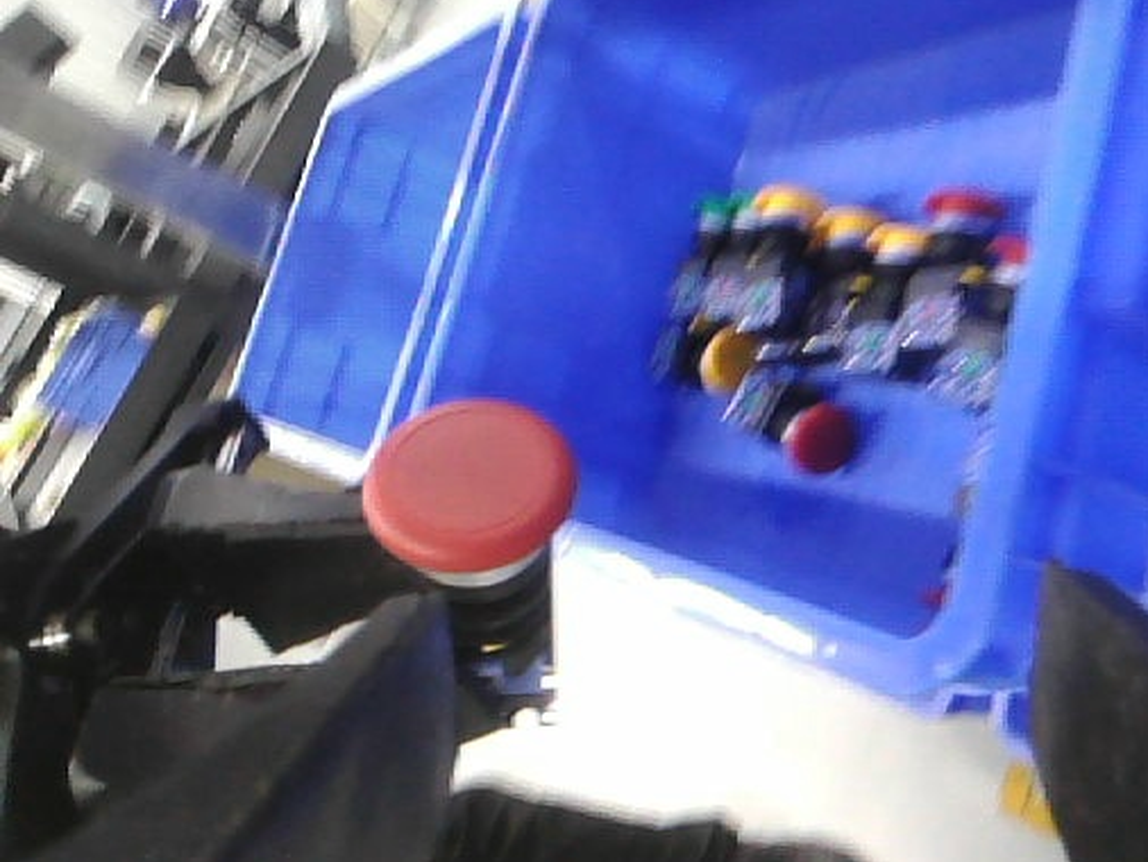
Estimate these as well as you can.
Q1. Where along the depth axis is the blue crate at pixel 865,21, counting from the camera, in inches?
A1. The depth is 23.6 in.

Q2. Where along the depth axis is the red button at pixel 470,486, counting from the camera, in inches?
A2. The depth is 8.2 in.

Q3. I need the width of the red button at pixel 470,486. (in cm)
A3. I'd estimate 3.9 cm.

